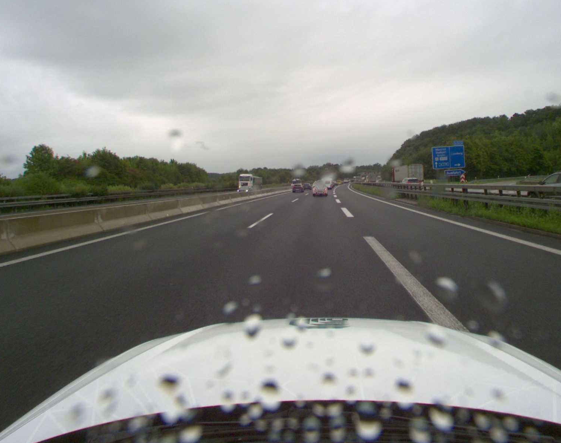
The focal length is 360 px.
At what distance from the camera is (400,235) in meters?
10.0

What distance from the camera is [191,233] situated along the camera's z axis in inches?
464

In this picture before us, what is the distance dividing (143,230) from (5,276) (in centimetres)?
624

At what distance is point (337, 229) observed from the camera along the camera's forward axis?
38.4 ft

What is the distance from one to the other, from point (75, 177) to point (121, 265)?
8054 centimetres

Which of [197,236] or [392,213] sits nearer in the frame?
[197,236]

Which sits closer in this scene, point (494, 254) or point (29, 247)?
point (494, 254)

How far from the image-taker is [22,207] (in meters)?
30.5

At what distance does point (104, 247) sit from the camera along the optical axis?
971cm

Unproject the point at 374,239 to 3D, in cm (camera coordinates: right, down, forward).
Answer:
(254, 47, 948)

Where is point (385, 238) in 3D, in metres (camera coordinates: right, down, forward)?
(2.91, 0.45, 9.71)

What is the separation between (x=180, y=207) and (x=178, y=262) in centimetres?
1298

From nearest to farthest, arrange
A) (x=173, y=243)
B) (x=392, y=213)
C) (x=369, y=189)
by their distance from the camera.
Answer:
(x=173, y=243) → (x=392, y=213) → (x=369, y=189)

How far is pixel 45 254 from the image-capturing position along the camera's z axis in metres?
8.99

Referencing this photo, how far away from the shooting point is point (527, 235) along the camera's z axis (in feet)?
30.5

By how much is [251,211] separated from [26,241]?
11548 millimetres

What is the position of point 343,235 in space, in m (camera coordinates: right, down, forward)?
(1.86, 0.39, 10.35)

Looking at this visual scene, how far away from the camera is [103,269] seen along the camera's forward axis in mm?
7031

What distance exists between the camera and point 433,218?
46.6 feet

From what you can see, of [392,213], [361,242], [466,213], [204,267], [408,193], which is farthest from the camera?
[408,193]

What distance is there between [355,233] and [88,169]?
8166 cm

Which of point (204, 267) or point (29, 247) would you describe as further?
point (29, 247)

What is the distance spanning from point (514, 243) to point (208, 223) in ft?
35.1
